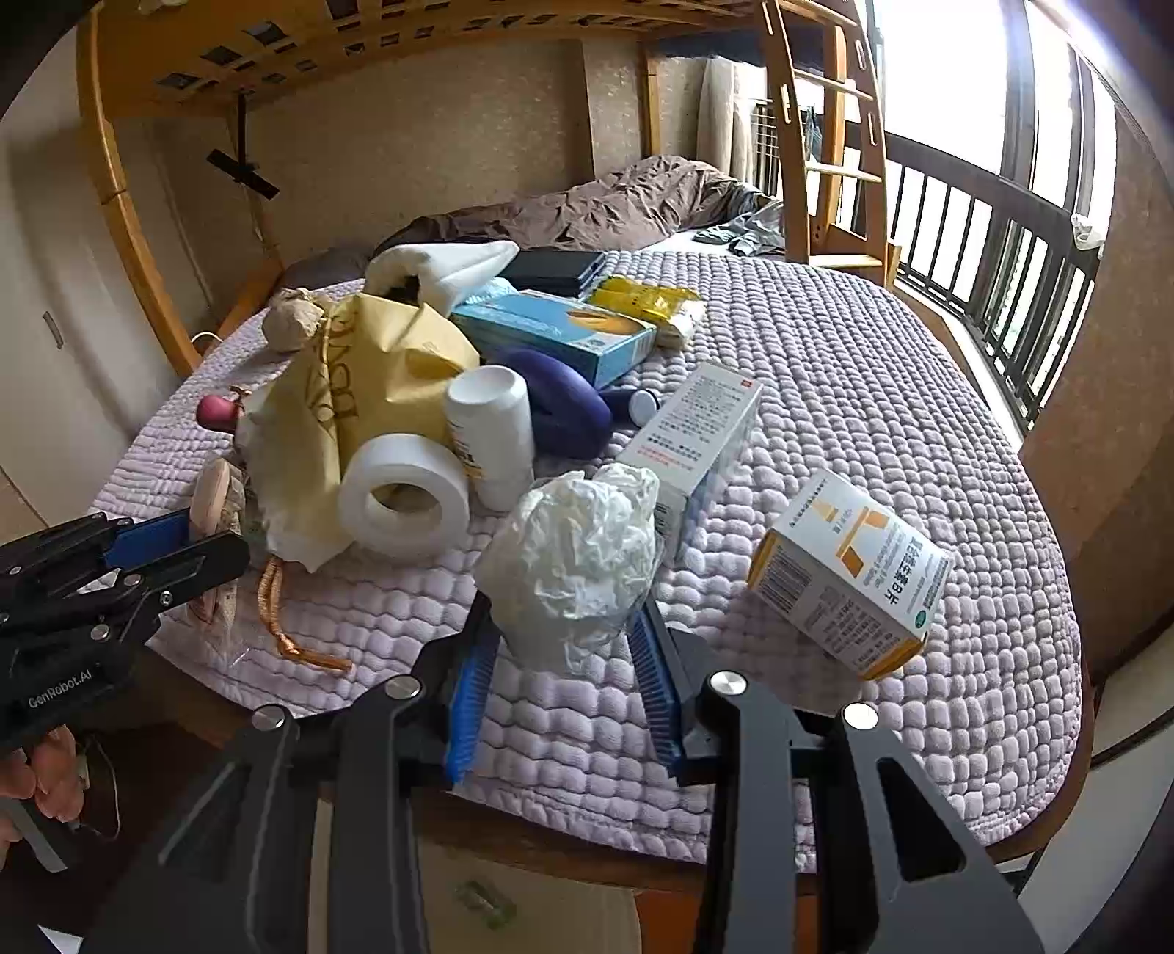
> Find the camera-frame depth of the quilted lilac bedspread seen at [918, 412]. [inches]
7.8 inches
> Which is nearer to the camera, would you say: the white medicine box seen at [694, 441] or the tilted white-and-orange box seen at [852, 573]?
the tilted white-and-orange box
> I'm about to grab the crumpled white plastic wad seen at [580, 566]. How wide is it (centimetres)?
3.3 centimetres
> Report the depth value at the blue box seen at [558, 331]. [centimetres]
20.1 centimetres
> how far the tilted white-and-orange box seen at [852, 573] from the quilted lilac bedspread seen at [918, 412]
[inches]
6.6 inches
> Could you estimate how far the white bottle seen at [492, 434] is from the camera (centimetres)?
15.2 centimetres
